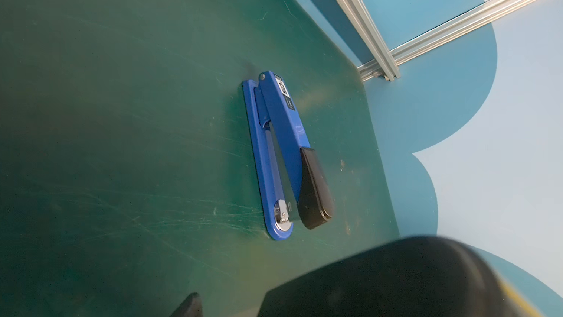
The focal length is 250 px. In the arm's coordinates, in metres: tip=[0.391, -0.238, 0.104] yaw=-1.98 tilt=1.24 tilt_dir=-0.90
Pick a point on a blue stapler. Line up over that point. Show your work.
Blue stapler: at (293, 136)
Spot straight below the gripper: (158, 306)
Error right in the image: about 0.064 m
Error up in the image: about 0.122 m
Image right, in the arm's axes = (cos(yaw), sin(yaw)) = (cos(-1.98), sin(-1.98)) = (-0.398, -0.917)
Image up, in the arm's axes = (-sin(yaw), cos(yaw)) = (0.917, -0.398)
Move = error right * image right + error up * image up = 0.064 * (-0.398, -0.917) + 0.122 * (0.917, -0.398) = (0.086, -0.107) m
New position = tip + move = (0.391, -0.238) + (0.086, -0.107) = (0.477, -0.345) m
Distance to move = sqrt(0.086^2 + (-0.107)^2) = 0.137 m
Lined up already (within 0.02 m)? 0.137 >= 0.02, so no
